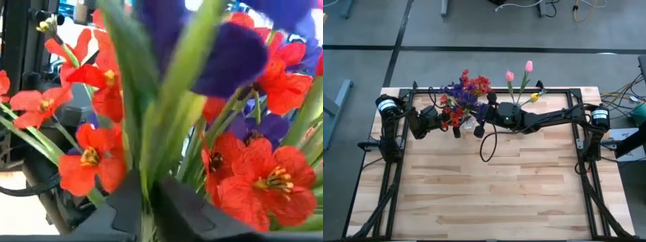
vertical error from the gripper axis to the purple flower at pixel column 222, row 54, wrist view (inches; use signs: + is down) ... -2.1
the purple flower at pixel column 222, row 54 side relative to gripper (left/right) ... right
